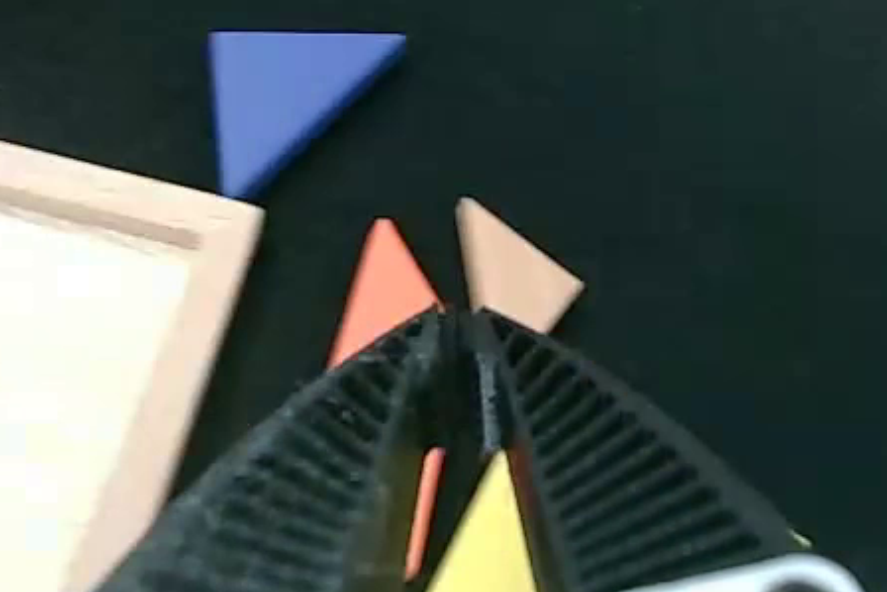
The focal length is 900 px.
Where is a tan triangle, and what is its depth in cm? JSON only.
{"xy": [515, 268], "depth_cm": 20.8}
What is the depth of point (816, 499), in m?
0.205
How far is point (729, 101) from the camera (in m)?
0.261
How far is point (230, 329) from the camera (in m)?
0.183
